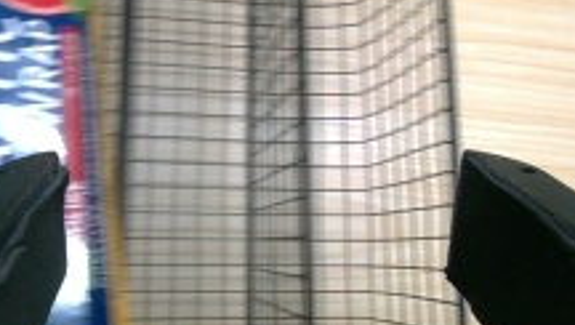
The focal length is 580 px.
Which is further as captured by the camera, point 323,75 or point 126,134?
point 323,75

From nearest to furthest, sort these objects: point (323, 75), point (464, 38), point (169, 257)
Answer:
1. point (169, 257)
2. point (323, 75)
3. point (464, 38)

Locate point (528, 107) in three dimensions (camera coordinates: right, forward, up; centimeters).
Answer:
(15.3, 39.9, 3.6)

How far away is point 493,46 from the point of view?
39.8 centimetres

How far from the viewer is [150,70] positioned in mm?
329

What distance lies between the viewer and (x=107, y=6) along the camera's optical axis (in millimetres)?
326

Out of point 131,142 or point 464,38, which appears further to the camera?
point 464,38

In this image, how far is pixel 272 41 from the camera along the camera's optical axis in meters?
0.35

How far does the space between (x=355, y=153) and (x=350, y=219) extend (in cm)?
4.0

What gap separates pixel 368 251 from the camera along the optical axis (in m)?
0.35

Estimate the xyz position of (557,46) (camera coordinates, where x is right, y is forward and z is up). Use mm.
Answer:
(178, 413, 78)

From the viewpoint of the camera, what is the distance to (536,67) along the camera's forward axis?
405 mm

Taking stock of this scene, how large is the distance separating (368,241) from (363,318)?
0.04m

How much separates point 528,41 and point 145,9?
25.3cm

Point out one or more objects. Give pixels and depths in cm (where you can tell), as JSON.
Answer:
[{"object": "wrap box", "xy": [3, 99]}, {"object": "basket", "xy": [358, 166], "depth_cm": 35.6}]

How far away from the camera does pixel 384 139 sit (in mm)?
364

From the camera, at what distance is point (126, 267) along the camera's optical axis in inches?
12.24

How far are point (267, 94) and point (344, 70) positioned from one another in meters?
0.05
